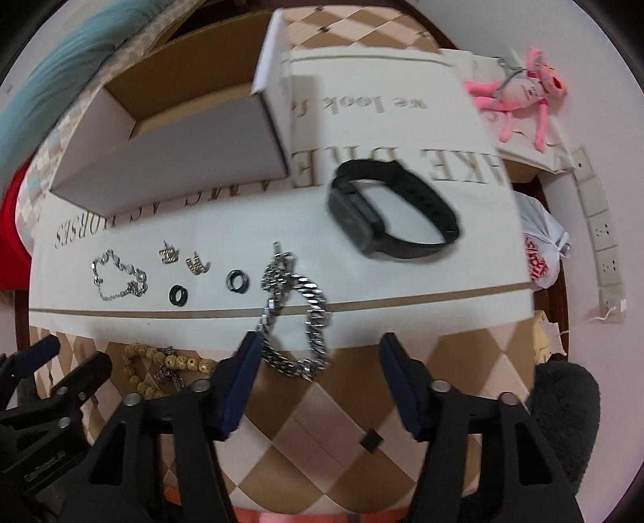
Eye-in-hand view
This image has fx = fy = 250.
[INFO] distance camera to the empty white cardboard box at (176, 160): 4 inches
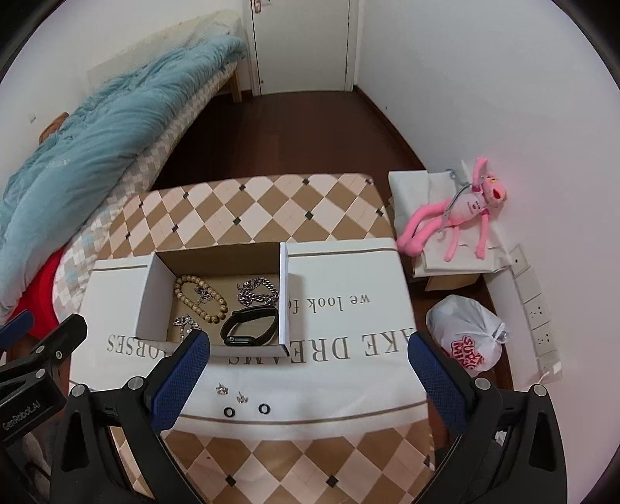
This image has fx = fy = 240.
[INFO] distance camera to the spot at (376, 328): 11 inches
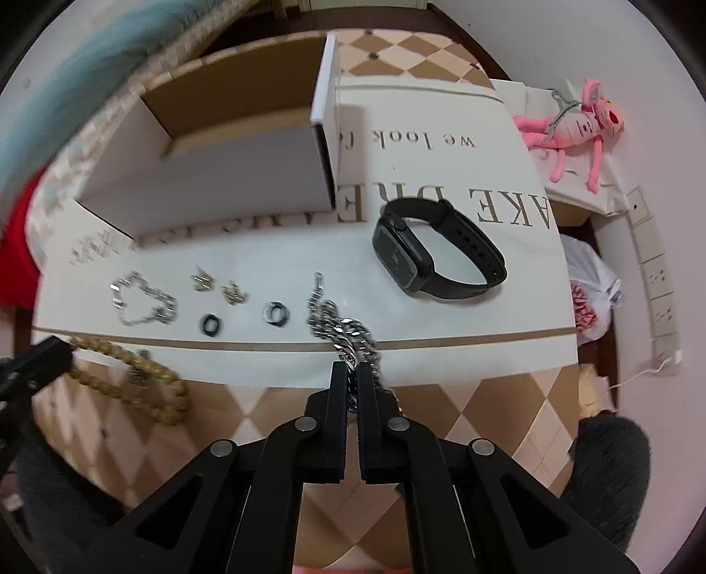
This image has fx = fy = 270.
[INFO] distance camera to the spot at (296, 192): 6 inches
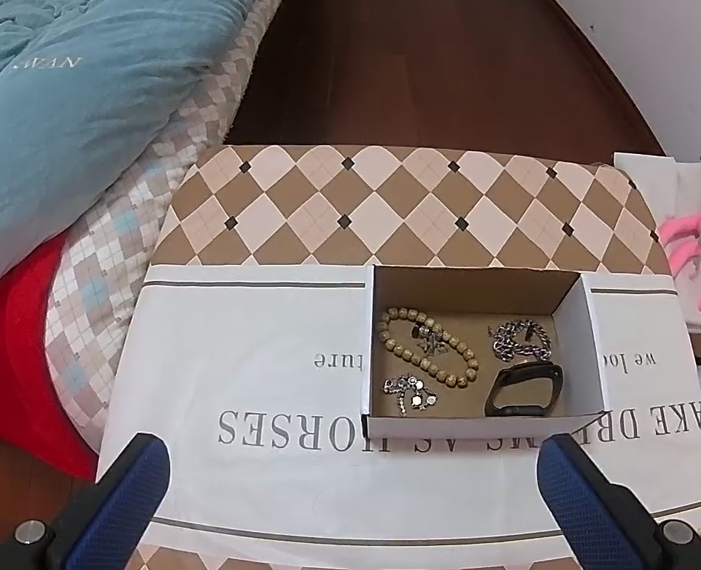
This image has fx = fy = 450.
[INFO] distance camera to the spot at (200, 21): 20 inches
